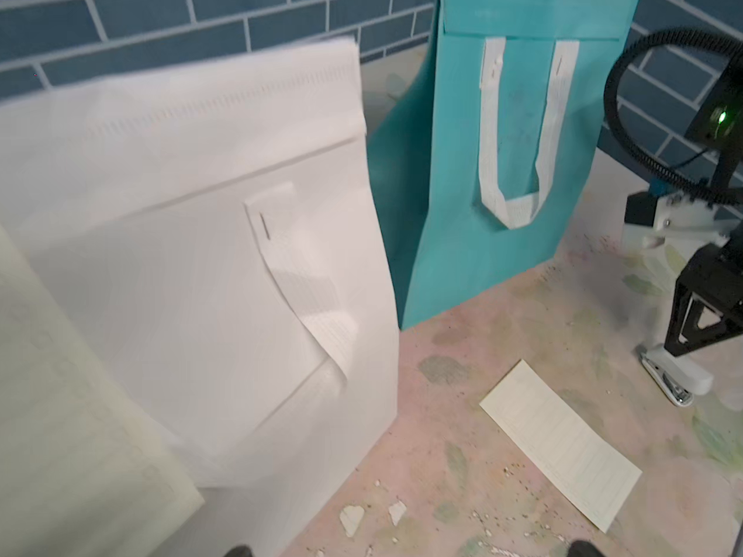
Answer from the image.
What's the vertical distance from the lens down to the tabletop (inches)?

12.8

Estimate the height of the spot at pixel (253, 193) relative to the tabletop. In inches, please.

8.2

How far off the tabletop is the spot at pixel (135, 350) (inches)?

7.4

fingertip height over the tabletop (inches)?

8.6

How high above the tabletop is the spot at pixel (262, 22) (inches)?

2.4

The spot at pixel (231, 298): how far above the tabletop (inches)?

7.1

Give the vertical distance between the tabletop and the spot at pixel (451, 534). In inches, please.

0.0

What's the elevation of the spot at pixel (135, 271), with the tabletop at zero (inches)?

8.1

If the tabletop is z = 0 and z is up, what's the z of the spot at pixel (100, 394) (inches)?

7.5

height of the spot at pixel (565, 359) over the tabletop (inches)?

0.0

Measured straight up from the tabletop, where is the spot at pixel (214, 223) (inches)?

8.1

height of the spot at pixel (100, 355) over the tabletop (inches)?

7.6

